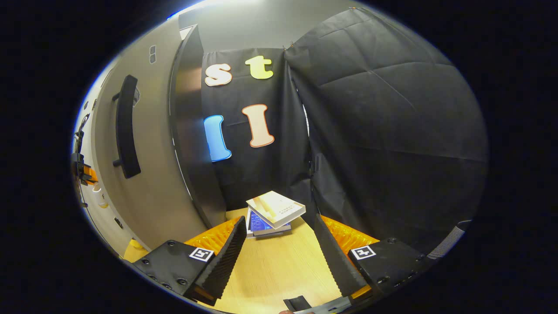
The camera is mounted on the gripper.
- Can you tell how far the spot at pixel [211, 123] is from the camera (millimeters)?
- Depth: 670 millimeters.
- Quick one: depth of the spot at pixel [286, 191] (millimeters)?
- Close to 957 millimeters.
- Find the distance between the spot at pixel [232, 146] and the camera. In millimeters, please.
- The depth is 762 millimeters.
- Need depth of the spot at pixel [260, 253] from the camera. In millimeters, please.
- Depth: 401 millimeters.
- What distance separates the spot at pixel [338, 129] from the camera (millimeters)?
- Close to 633 millimeters.
